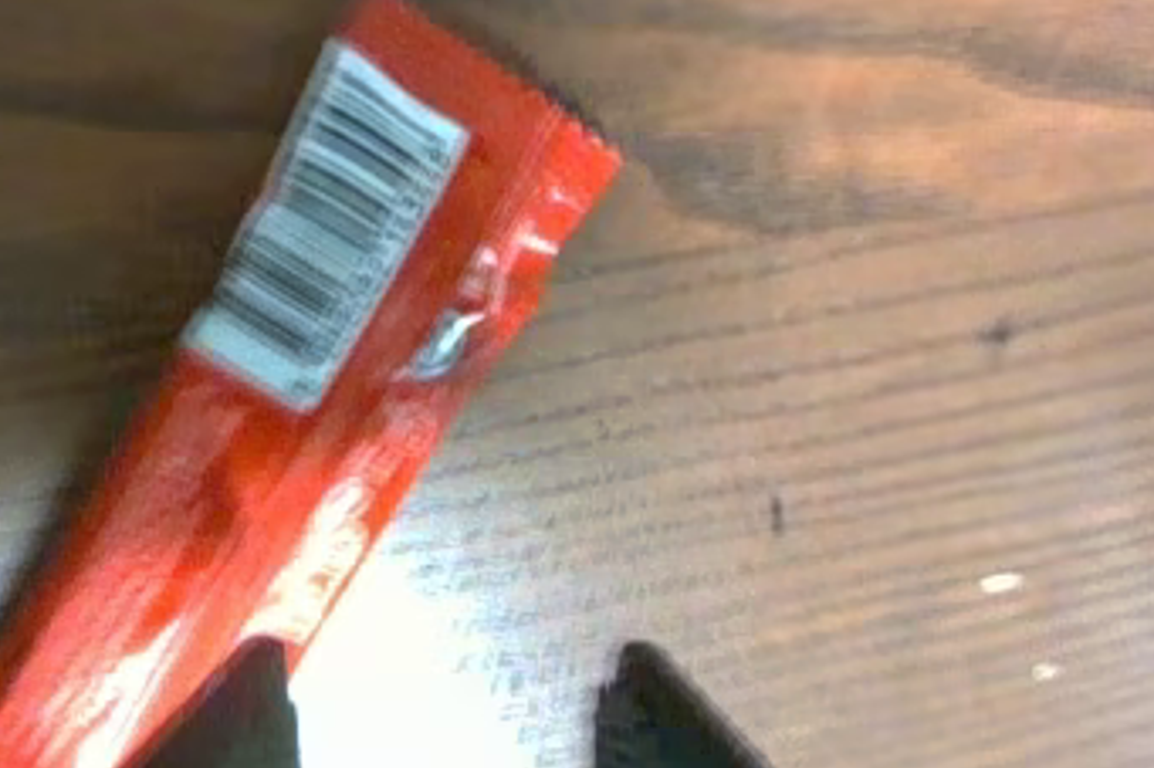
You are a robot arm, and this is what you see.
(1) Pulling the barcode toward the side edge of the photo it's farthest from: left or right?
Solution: right
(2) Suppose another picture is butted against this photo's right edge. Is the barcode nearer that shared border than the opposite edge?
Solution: no
